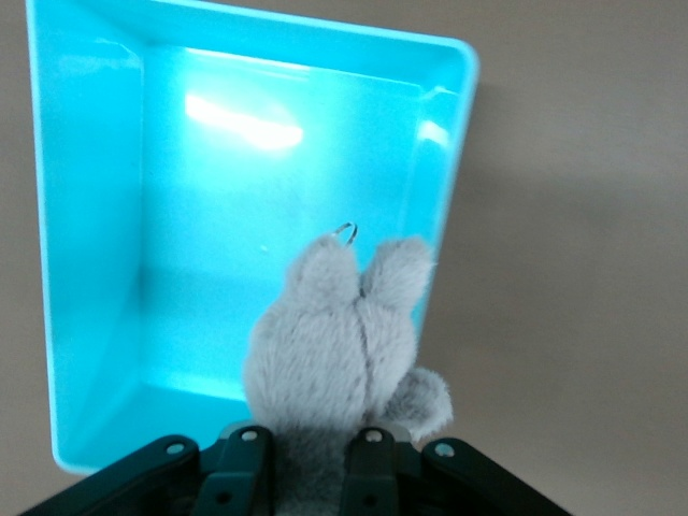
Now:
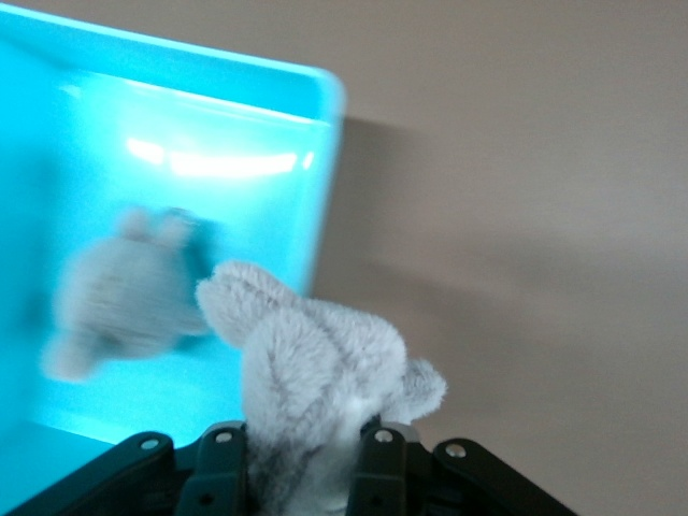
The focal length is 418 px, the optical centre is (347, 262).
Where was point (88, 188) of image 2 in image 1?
[185, 163]
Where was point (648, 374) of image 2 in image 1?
out of view
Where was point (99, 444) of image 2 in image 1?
[213, 399]
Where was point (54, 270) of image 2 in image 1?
[157, 245]
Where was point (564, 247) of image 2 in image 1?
[643, 190]
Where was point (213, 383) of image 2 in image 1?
hidden
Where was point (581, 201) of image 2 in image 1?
[661, 145]
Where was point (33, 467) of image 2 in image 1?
[167, 421]
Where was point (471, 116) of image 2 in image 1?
[560, 69]
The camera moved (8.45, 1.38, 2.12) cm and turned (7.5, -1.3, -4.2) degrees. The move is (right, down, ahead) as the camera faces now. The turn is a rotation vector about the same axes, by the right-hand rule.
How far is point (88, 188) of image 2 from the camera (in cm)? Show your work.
In image 1: (185, 163)
Lens distortion: small
With the camera's turn undone = (185, 163) rotated by (-7.5, 1.3, 4.2) degrees = (205, 209)
Disparity in x = 205 − 88 = 117 px
Pixels from centre = 205 − 347 = -142 px
Depth = (focal length × move right − pixels from centre × move ahead) ÷ disparity = (418 × 8.45 − (-142) × 2.12) ÷ 117 = (3532.1 − (-301.04)) ÷ 117 = 3833.14 ÷ 117 = 32.8 cm
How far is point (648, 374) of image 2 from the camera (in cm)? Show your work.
In image 1: out of view, so can't triangulate
Depth ≈ 31.3 cm
